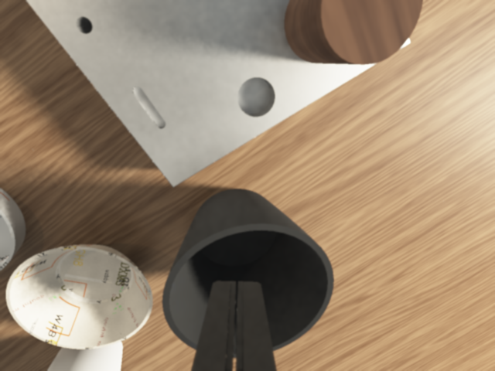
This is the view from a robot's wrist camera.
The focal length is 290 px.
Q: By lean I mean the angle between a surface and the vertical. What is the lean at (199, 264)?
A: ~12 degrees.
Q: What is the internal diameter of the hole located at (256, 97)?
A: ~2.0 cm.
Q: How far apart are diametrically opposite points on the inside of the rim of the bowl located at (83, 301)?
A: ~8.0 cm.
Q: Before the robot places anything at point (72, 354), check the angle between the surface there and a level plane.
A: ~84 degrees.
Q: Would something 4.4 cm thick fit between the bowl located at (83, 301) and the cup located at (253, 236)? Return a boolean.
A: False
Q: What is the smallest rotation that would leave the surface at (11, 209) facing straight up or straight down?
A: ~85 degrees.
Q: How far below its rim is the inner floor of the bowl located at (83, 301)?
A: ~2.6 cm.
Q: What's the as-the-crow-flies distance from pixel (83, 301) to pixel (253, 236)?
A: ~13.2 cm.
